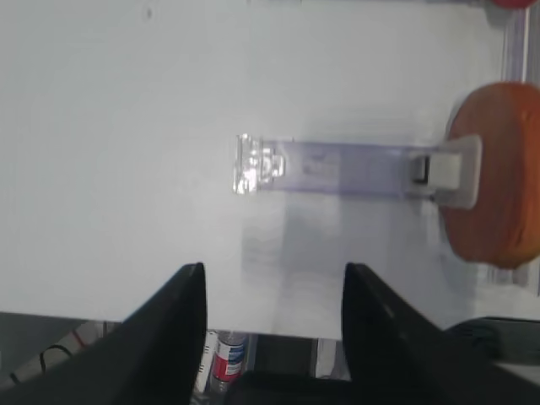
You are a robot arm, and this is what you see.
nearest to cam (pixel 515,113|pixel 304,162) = pixel 515,113
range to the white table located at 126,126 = 268 millimeters
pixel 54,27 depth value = 270 millimeters
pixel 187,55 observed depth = 266 millimeters
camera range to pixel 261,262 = 265 millimeters
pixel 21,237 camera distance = 273 millimeters
